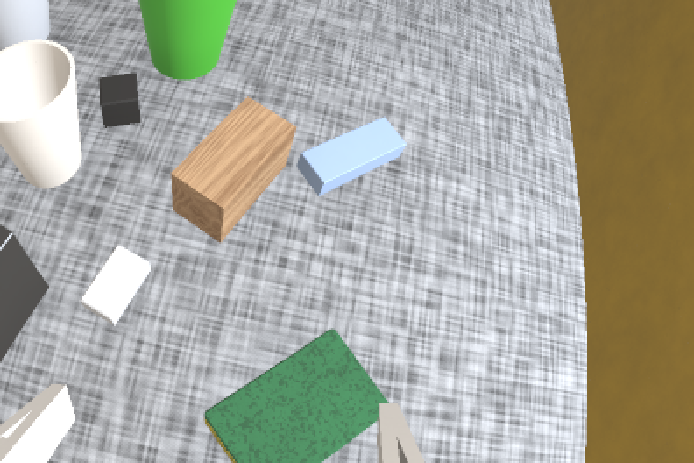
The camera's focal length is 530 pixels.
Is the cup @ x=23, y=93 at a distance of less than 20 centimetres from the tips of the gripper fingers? no
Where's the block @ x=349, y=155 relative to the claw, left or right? right
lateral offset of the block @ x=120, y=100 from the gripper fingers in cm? 14.3 left
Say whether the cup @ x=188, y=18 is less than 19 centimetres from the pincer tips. no
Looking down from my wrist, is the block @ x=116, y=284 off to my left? yes
